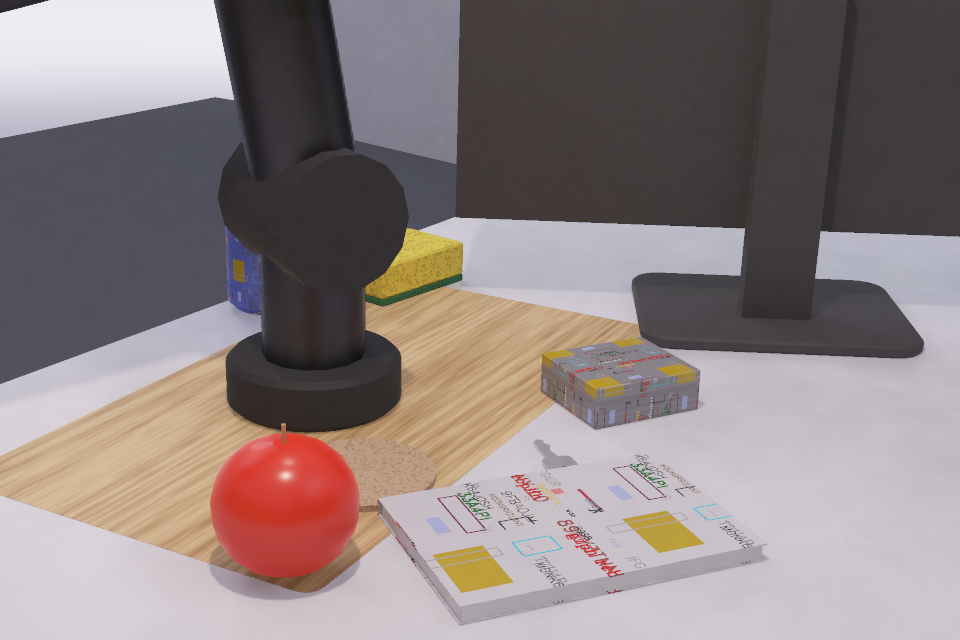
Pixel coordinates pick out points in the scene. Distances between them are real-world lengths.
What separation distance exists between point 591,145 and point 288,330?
32.1cm

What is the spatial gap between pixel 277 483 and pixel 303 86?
26.6 cm

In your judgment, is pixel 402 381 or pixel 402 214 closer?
pixel 402 214

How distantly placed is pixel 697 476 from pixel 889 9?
423mm

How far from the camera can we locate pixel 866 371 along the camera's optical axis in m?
0.99

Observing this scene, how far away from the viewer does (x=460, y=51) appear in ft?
3.40

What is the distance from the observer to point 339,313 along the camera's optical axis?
34.12 inches

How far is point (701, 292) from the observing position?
113.0 centimetres

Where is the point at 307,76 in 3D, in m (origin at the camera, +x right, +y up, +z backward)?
(-0.104, 0.147, -0.804)

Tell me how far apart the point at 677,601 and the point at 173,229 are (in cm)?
422.9

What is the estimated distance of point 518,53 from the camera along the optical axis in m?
1.04

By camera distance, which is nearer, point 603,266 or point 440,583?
point 440,583

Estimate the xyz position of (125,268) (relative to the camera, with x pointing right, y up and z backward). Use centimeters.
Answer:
(-113.9, 16.5, -427.5)

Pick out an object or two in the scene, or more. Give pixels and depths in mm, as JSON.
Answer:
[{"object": "box", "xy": [619, 382], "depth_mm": 881}, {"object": "book", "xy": [564, 535], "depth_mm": 722}]

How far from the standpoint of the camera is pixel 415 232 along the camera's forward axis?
3.900 ft

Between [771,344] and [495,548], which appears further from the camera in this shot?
[771,344]

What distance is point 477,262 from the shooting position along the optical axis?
122.8cm

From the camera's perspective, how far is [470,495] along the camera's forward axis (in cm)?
76.3
